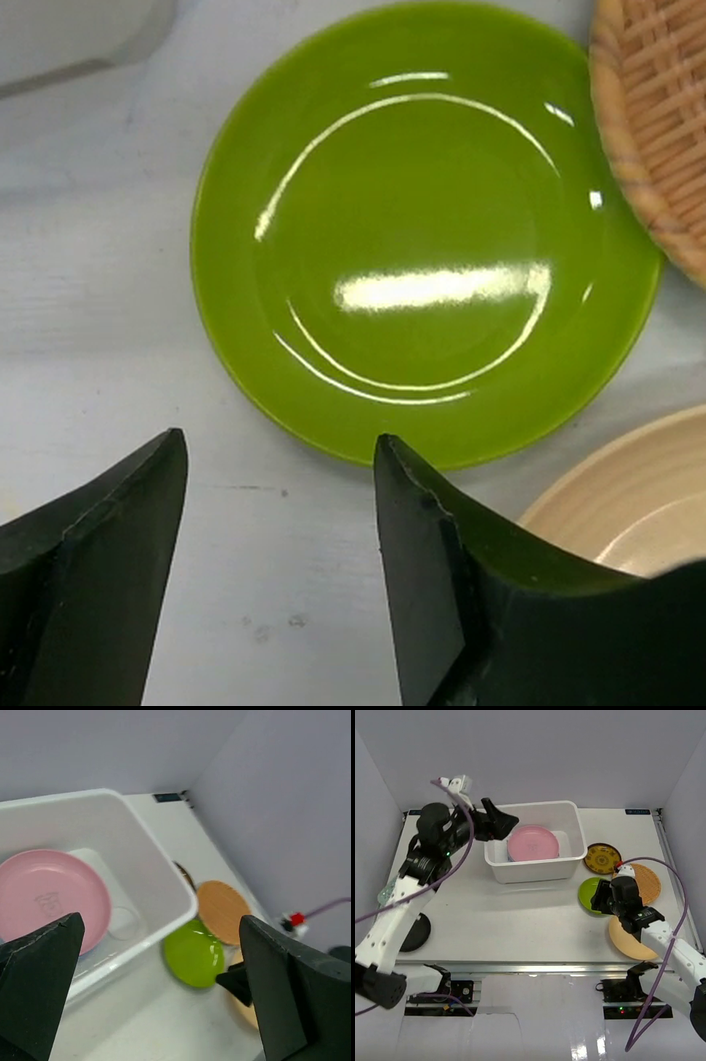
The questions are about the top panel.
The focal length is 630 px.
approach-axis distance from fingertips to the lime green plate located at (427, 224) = 93 mm
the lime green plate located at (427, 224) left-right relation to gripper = right
